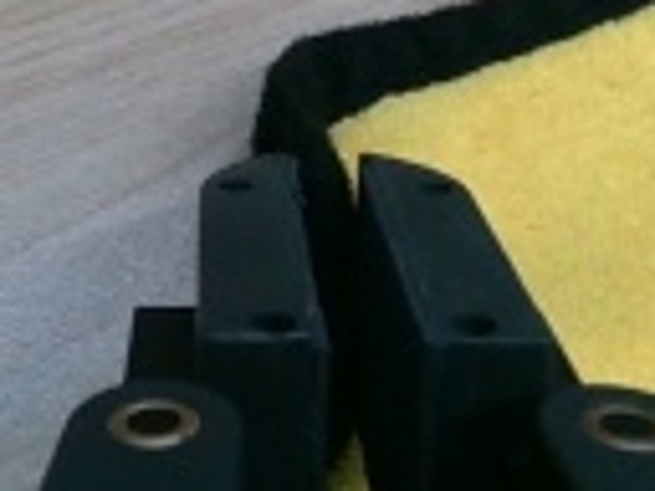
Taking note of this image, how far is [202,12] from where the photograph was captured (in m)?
0.135

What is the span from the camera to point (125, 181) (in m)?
0.120

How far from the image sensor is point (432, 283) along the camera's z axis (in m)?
0.082

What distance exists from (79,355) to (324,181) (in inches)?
1.17

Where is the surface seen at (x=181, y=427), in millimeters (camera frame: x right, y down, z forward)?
(-9, 12, 71)

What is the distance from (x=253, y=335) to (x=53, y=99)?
0.190 feet

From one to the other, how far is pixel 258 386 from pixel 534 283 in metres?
0.042

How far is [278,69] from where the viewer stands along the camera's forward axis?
4.85 inches

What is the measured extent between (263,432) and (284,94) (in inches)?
2.04

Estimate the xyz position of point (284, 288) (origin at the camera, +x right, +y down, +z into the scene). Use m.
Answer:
(-0.003, 0.003, 0.081)

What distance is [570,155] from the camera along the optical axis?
4.94 inches

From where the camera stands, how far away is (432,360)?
0.246 ft

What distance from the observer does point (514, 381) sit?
0.076 m

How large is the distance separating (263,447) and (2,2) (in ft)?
0.242

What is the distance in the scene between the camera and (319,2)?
141 millimetres

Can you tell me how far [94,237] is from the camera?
11.5 cm

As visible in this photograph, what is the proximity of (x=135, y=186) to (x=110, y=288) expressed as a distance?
0.51 inches

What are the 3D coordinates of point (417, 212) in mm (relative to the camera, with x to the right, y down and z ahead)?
(7, -3, 91)
